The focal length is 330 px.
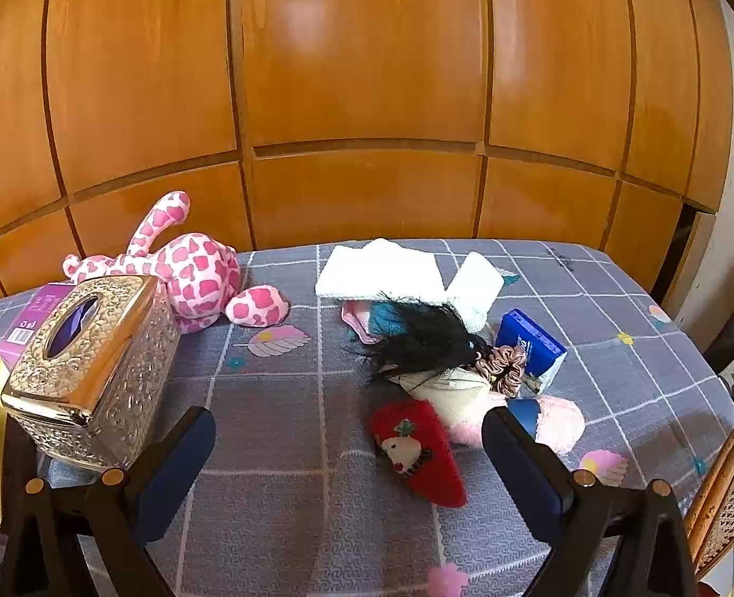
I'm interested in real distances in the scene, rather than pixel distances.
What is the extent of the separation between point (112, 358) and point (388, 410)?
21.1cm

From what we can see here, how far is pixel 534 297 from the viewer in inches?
15.88

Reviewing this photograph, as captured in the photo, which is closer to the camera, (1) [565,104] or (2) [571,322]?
(2) [571,322]

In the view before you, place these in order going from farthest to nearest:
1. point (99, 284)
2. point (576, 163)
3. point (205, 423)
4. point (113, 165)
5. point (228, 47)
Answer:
point (576, 163)
point (113, 165)
point (228, 47)
point (99, 284)
point (205, 423)

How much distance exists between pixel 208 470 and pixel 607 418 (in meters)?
0.371

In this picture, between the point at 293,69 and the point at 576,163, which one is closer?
the point at 293,69

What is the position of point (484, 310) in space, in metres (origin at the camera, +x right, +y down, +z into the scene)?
(0.104, 0.010, 0.275)

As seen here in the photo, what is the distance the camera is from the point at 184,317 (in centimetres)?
29.6

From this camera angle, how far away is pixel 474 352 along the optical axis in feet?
0.789

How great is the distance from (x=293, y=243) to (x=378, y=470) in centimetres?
40.8

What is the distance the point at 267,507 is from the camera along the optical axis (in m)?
0.189

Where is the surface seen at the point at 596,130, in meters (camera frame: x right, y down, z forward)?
(0.452, -0.331, 0.450)

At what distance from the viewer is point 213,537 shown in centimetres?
16.2

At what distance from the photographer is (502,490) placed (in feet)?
0.656

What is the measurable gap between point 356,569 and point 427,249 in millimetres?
431

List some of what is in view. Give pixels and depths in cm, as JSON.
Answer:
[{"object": "pink slipper", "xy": [561, 426], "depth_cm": 20.8}]

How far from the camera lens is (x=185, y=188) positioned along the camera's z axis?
0.443 meters

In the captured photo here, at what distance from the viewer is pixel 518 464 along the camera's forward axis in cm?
7.6
